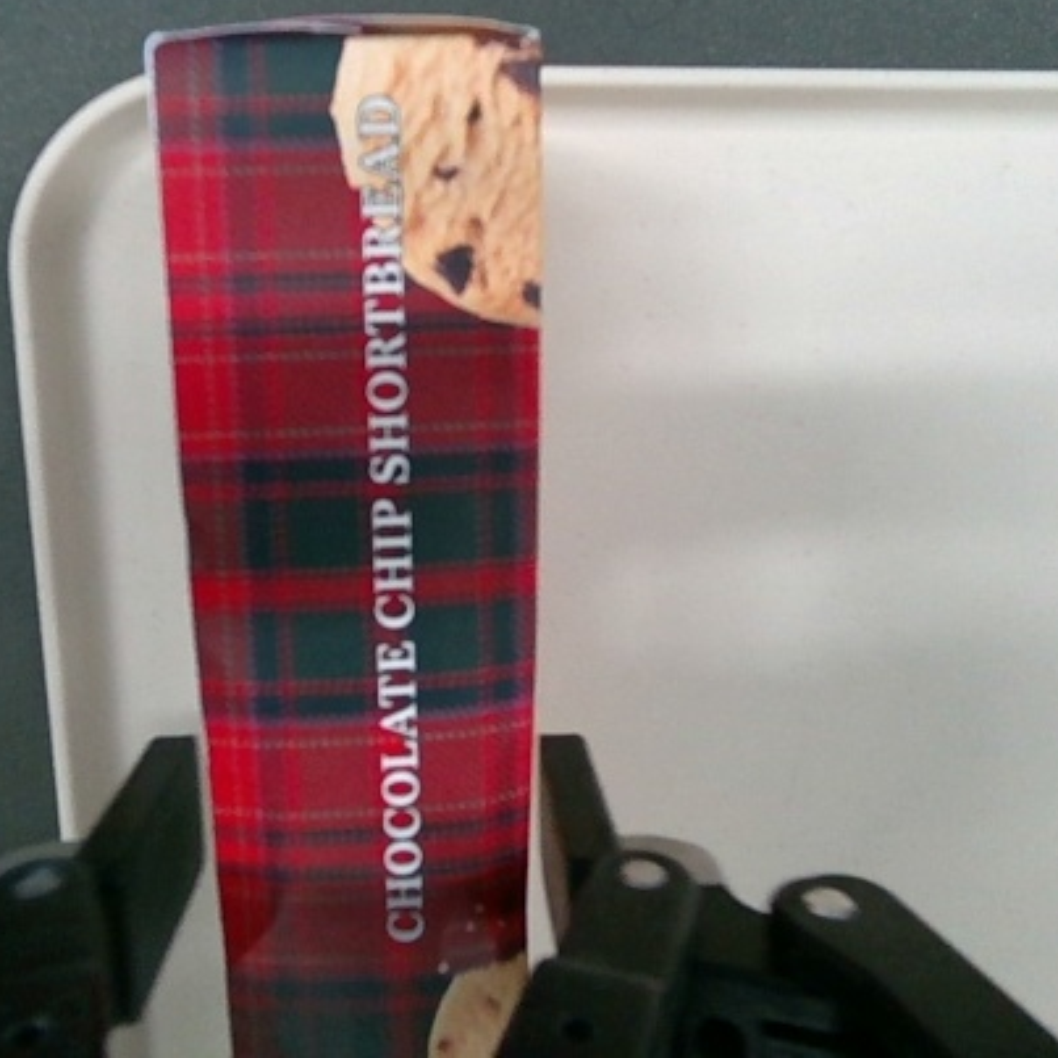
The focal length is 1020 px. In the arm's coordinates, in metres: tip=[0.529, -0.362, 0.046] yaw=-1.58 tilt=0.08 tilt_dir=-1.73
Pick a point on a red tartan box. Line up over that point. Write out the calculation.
Red tartan box: at (353, 164)
Where the gripper would land: (357, 767)
Offset right in the image: about 0.001 m
Offset up in the image: about 0.091 m
Image right, in the arm's axes = (cos(yaw), sin(yaw)) = (cos(-1.58), sin(-1.58)) = (-0.009, -1.000)
Image up, in the arm's axes = (-sin(yaw), cos(yaw)) = (1.000, -0.009)
Move = offset right * image right + offset up * image up = 0.001 * (-0.009, -1.000) + 0.091 * (1.000, -0.009) = (0.091, -0.002) m
Goal = tip + move = (0.529, -0.362) + (0.091, -0.002) = (0.620, -0.364) m
Distance to move = sqrt(0.091^2 + (-0.002)^2) = 0.091 m
Lined up already (within 0.02 m)? 0.091 >= 0.02, so no
